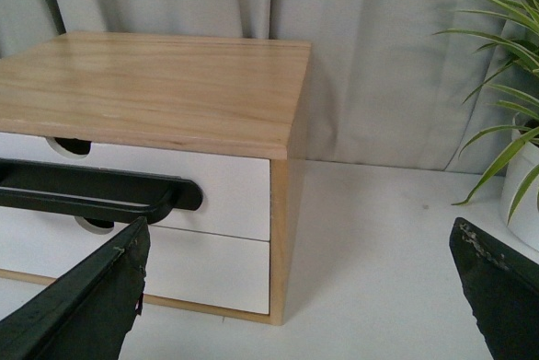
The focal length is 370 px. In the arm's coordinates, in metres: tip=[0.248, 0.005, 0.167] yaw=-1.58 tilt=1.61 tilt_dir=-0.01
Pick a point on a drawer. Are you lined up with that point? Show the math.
Drawer: pixel (230, 180)
Where the gripper would land if lowered vertically: (287, 354)
Offset right in the picture ≈ -0.034 m
Offset up in the picture ≈ 0.151 m
Picture right, in the arm's axes = (cos(yaw), sin(yaw)) = (cos(-1.58), sin(-1.58)) = (-0.009, -1.000)
Picture up, in the arm's axes = (-sin(yaw), cos(yaw)) = (1.000, -0.009)
Move = offset right × picture right + offset up × picture up = -0.034 × (-0.009, -1.000) + 0.151 × (1.000, -0.009) = (0.151, 0.033) m
Goal = tip + move = (0.248, 0.005) + (0.151, 0.033) = (0.399, 0.038) m
Length of the move = √(0.151² + 0.033²) = 0.155 m
Lined up (within 0.02 m)? 0.155 ≥ 0.02, so no
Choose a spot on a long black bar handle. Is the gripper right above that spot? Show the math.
Long black bar handle: pixel (79, 187)
Where the gripper would land if lowered vertically: (287, 354)
Offset right in the picture ≈ -0.159 m
Offset up in the picture ≈ 0.164 m
Picture right, in the arm's axes = (cos(yaw), sin(yaw)) = (cos(-1.58), sin(-1.58)) = (-0.009, -1.000)
Picture up, in the arm's axes = (-sin(yaw), cos(yaw)) = (1.000, -0.009)
Move = offset right × picture right + offset up × picture up = -0.159 × (-0.009, -1.000) + 0.164 × (1.000, -0.009) = (0.165, 0.158) m
Goal = tip + move = (0.248, 0.005) + (0.165, 0.158) = (0.413, 0.163) m
Length of the move = √(0.165² + 0.158²) = 0.228 m
Lined up (within 0.02 m)? 0.228 ≥ 0.02, so no
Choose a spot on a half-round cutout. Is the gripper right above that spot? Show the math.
Half-round cutout: pixel (72, 145)
Where the gripper would land if lowered vertically: (287, 354)
Offset right in the picture ≈ -0.169 m
Offset up in the picture ≈ 0.186 m
Picture right, in the arm's axes = (cos(yaw), sin(yaw)) = (cos(-1.58), sin(-1.58)) = (-0.009, -1.000)
Picture up, in the arm's axes = (-sin(yaw), cos(yaw)) = (1.000, -0.009)
Move = offset right × picture right + offset up × picture up = -0.169 × (-0.009, -1.000) + 0.186 × (1.000, -0.009) = (0.188, 0.167) m
Goal = tip + move = (0.248, 0.005) + (0.188, 0.167) = (0.436, 0.172) m
Length of the move = √(0.188² + 0.167²) = 0.251 m
Lined up (within 0.02 m)? 0.251 ≥ 0.02, so no
